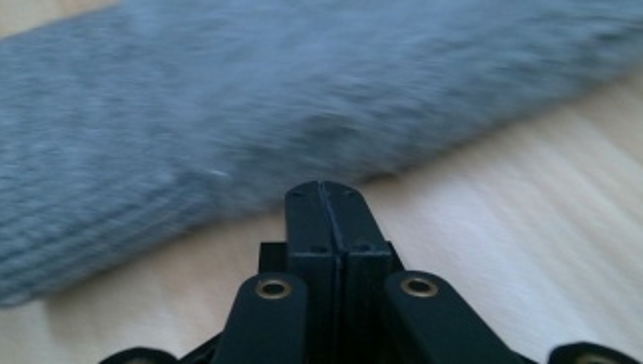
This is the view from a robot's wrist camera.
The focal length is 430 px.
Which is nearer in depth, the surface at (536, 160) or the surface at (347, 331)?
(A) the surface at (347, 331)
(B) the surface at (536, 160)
(A)
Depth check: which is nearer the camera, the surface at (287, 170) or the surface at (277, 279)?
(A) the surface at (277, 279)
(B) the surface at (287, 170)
(A)
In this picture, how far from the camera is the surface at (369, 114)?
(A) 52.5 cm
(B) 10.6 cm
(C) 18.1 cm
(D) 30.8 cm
(B)
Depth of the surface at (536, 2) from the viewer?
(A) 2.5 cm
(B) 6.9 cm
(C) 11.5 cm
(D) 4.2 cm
(C)
